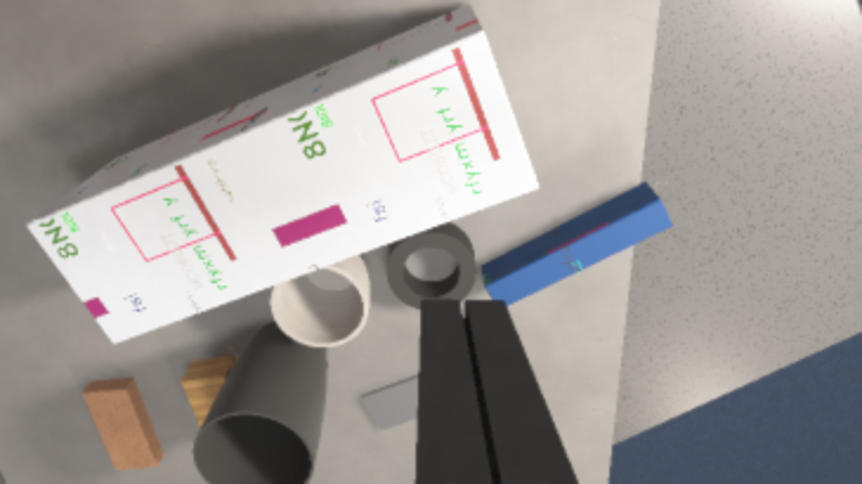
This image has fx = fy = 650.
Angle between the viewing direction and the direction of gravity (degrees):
26 degrees
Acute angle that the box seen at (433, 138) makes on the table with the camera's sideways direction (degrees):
22 degrees
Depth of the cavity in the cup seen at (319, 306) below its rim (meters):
0.04 meters
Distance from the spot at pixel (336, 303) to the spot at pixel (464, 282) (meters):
0.08 meters
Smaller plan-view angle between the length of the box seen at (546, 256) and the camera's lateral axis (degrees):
31 degrees
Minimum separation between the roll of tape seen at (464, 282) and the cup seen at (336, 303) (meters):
0.01 meters
